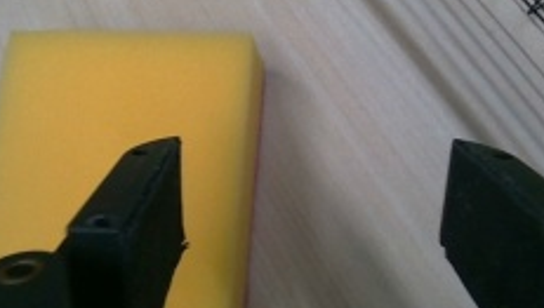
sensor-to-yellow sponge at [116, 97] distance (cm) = 13.5
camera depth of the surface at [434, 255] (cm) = 14.3
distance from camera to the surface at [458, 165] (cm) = 9.2
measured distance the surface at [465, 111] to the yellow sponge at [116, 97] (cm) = 9.9
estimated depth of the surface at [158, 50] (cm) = 13.7
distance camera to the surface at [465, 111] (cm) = 15.1
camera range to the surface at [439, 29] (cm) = 15.7
